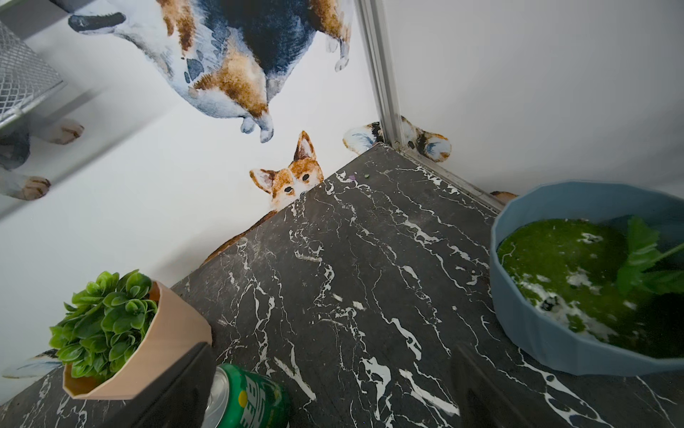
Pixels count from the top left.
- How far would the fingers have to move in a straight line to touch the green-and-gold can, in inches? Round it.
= 8
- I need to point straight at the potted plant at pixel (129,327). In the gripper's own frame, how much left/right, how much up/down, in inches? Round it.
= 10 left, 6 down
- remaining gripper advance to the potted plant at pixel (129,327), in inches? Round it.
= 5
